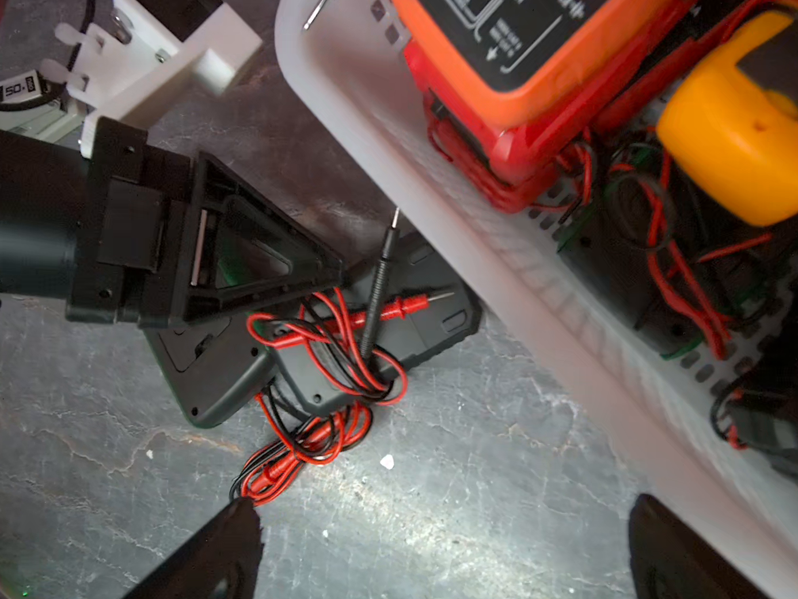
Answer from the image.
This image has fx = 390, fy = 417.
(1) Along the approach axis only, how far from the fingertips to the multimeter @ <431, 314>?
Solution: 13.0 cm
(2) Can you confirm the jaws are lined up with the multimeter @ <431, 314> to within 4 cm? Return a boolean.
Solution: true
